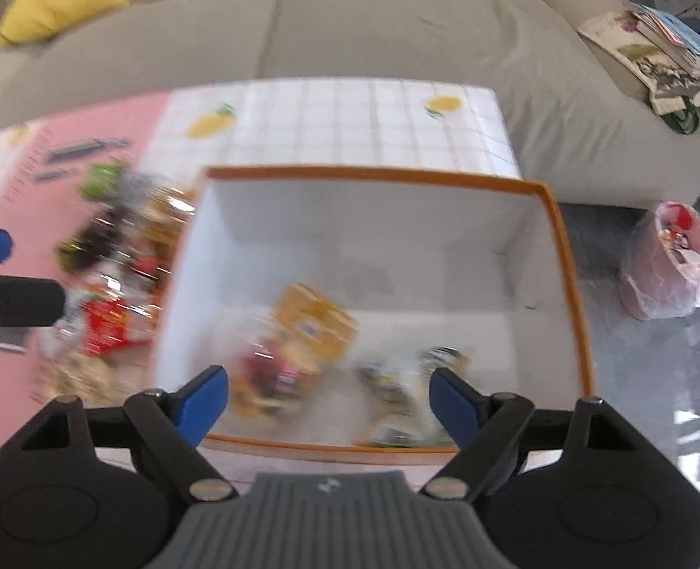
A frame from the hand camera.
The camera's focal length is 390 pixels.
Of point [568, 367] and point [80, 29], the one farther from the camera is point [80, 29].
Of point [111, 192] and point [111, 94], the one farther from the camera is point [111, 94].
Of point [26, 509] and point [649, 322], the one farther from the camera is point [649, 322].
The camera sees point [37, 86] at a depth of 621mm.
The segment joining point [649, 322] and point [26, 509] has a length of 1080mm.
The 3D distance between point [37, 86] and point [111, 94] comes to 296mm.
